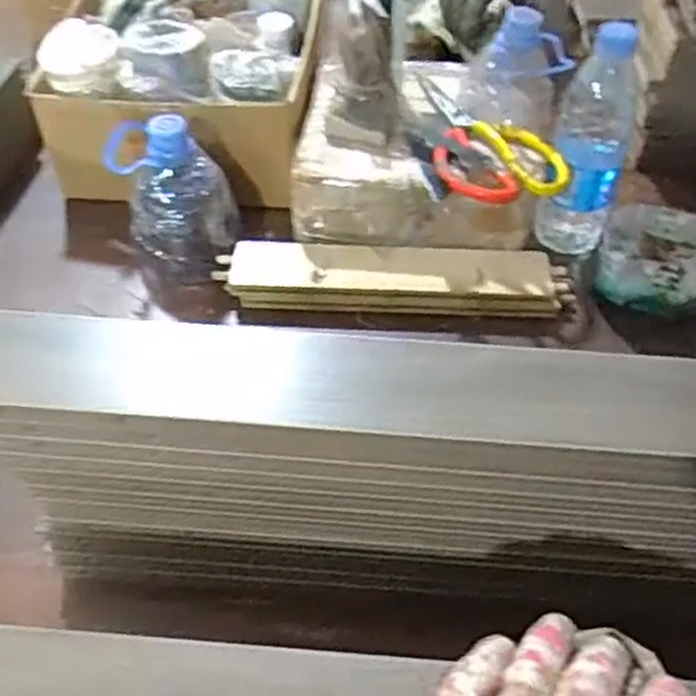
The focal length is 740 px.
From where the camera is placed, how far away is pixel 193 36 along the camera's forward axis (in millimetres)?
676

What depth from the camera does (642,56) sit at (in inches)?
30.44

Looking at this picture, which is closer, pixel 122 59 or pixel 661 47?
pixel 122 59

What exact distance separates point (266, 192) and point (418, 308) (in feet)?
0.639

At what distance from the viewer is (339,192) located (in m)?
0.654

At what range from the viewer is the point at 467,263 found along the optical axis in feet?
2.187

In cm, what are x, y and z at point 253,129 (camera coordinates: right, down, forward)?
(-8.8, -20.3, 68.7)

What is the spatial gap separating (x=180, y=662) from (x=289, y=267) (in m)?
0.393

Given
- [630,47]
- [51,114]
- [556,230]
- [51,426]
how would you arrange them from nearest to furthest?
1. [51,426]
2. [630,47]
3. [51,114]
4. [556,230]

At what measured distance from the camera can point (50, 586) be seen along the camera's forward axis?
0.516 meters

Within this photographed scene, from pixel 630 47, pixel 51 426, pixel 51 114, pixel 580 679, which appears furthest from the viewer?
pixel 51 114

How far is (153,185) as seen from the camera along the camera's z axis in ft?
2.112

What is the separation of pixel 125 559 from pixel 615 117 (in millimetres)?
526

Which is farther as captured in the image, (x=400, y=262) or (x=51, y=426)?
(x=400, y=262)

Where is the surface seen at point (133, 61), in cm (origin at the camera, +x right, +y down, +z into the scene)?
(-18.9, -25.2, 65.2)

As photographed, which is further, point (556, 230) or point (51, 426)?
point (556, 230)

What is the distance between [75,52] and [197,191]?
6.71 inches

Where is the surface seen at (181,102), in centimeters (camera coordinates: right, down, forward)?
(-15.2, -22.5, 67.6)

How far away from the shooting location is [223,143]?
2.287 feet

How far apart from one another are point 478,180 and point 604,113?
12.4 cm

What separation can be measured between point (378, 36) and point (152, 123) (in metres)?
0.212

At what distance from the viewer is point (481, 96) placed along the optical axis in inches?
27.92

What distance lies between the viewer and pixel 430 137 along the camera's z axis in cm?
67.0
